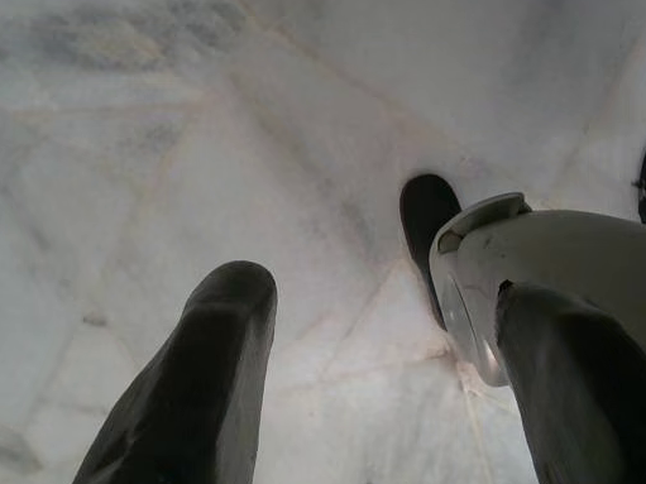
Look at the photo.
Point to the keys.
I don't see any keys in this image.
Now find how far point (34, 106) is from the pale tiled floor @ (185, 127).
188 millimeters
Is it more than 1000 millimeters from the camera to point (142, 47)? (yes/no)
No
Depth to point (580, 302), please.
81 millimeters
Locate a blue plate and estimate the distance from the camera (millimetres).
No blue plate in view, so I can't say.
